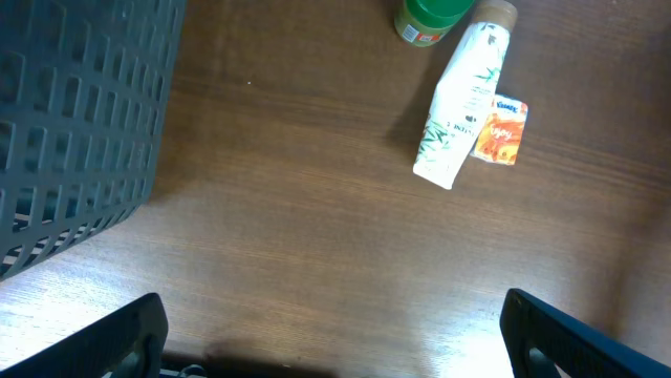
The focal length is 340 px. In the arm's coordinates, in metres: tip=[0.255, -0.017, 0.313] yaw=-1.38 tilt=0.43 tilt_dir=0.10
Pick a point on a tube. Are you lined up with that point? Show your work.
Tube: pixel (469, 79)
Where the gripper would land: (324, 210)
Error right in the picture ≈ 0.162 m
Error up in the picture ≈ 0.154 m
Picture right, in the arm's axes = (cos(yaw), sin(yaw)) = (cos(-1.38), sin(-1.38)) = (0.190, -0.982)
Picture up, in the arm's axes = (-sin(yaw), cos(yaw)) = (0.982, 0.190)
Move = error right × picture right + error up × picture up = 0.162 × (0.190, -0.982) + 0.154 × (0.982, 0.190) = (0.182, -0.130) m
Target = tip + move = (0.255, -0.017) + (0.182, -0.130) = (0.437, -0.147) m
Distance to move = √(0.182² + (-0.130)²) = 0.224 m
Lined up (within 0.02 m)? 0.224 ≥ 0.02, so no
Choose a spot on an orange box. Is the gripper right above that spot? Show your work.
Orange box: pixel (499, 140)
Where the gripper would land: (324, 210)
Error right in the picture ≈ 0.205 m
Error up in the picture ≈ 0.088 m
Picture right, in the arm's axes = (cos(yaw), sin(yaw)) = (cos(-1.38), sin(-1.38)) = (0.190, -0.982)
Picture up, in the arm's axes = (-sin(yaw), cos(yaw)) = (0.982, 0.190)
Move = error right × picture right + error up × picture up = 0.205 × (0.190, -0.982) + 0.088 × (0.982, 0.190) = (0.125, -0.185) m
Target = tip + move = (0.255, -0.017) + (0.125, -0.185) = (0.380, -0.202) m
Distance to move = √(0.125² + (-0.185)²) = 0.223 m
Lined up (within 0.02 m)? 0.223 ≥ 0.02, so no
